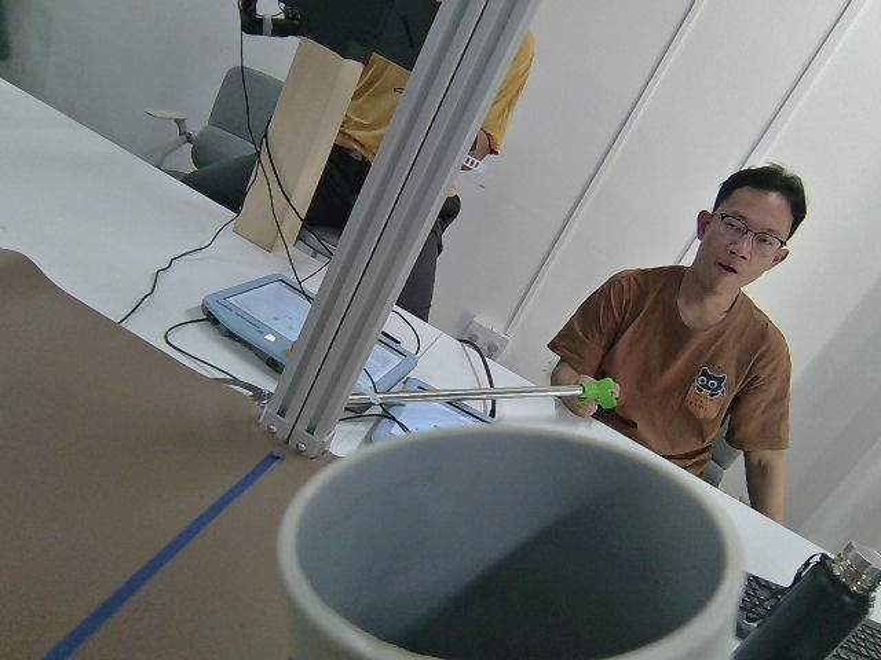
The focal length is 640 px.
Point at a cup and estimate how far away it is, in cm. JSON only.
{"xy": [490, 542], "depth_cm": 15.6}
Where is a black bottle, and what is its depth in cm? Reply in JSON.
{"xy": [830, 598], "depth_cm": 69.3}
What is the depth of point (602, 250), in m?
2.385
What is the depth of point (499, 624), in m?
0.159
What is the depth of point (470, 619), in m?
0.159
